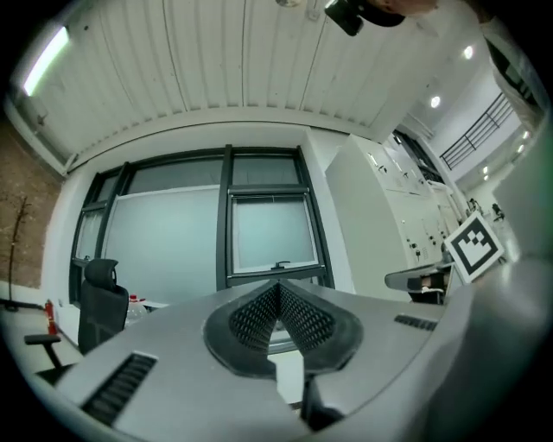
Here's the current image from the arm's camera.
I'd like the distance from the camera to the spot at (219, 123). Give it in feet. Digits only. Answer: 4.0
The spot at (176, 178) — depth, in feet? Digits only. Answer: 4.4
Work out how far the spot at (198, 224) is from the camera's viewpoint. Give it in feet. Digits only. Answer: 3.7
